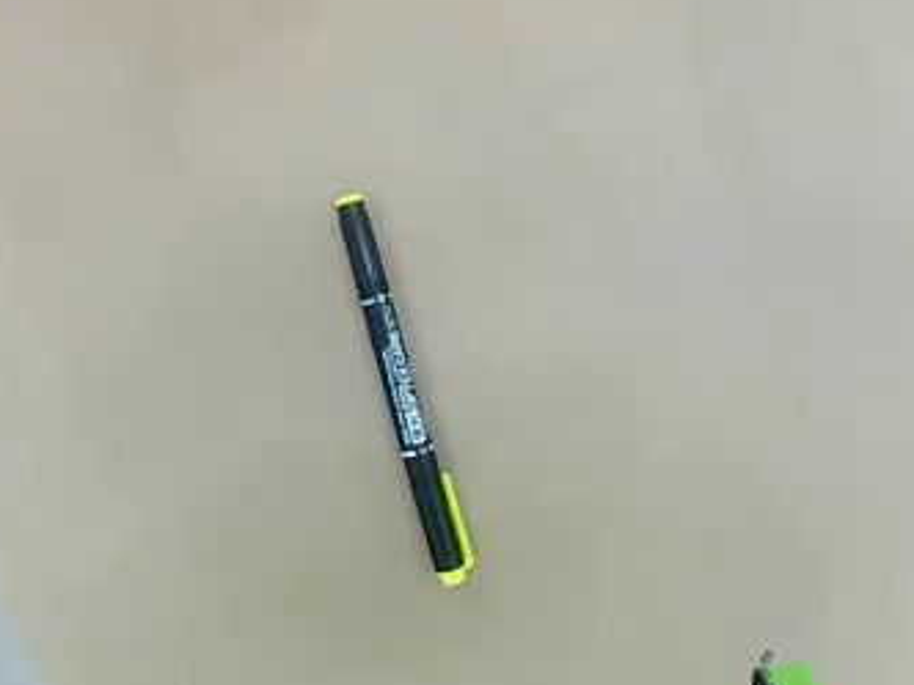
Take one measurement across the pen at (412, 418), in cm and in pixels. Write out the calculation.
Actual size ≈ 13.3 cm
Opposite edges: (349, 196), (459, 582)
Apparent size = √((459 − 349)² + (582 − 196)²) = 401 px
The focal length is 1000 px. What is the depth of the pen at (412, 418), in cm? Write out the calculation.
Distance from the camera = focal length × actual size / apparent size = 1000 × 13.3 / 401 = 33.2 cm
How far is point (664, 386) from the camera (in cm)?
32.5
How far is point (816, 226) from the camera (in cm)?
31.3
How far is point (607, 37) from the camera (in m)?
0.31
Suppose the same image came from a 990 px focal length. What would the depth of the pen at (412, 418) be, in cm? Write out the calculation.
Distance from the camera = focal length × actual size / apparent size = 990 × 13.3 / 401 = 32.8 cm
